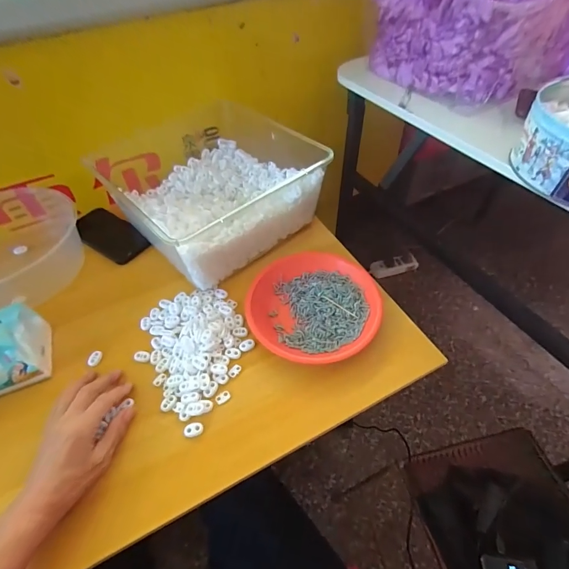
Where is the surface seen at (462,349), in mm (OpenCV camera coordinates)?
(536, 197, 1039)

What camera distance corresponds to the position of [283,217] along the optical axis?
556 millimetres

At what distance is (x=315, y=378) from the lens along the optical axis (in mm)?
459

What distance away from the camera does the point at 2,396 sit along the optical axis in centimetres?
44.0

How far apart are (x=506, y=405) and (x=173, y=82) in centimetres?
111.5

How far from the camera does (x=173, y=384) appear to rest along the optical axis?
449 millimetres

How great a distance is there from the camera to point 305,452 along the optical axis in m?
0.885

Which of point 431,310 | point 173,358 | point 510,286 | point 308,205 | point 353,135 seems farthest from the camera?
point 510,286

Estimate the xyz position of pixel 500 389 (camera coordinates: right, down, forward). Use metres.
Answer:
(0.595, 0.289, 0.952)

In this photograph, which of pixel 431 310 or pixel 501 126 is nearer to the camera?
pixel 501 126

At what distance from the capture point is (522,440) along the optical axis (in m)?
0.574

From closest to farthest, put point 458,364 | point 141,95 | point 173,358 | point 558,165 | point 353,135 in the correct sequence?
point 558,165
point 173,358
point 141,95
point 353,135
point 458,364

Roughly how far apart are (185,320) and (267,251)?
0.593ft

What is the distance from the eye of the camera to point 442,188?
135.0 centimetres

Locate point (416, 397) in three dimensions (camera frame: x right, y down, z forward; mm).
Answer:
(367, 313, 957)

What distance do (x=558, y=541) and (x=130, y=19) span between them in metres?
1.017

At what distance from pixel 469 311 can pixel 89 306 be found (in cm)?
105.9

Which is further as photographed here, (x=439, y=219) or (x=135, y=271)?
(x=439, y=219)

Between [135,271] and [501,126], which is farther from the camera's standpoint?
[135,271]

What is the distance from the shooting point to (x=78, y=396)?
41.4 cm

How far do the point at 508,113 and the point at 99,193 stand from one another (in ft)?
2.387

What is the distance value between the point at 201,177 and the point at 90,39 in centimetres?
28.3

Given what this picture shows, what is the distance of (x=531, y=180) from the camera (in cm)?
41.4
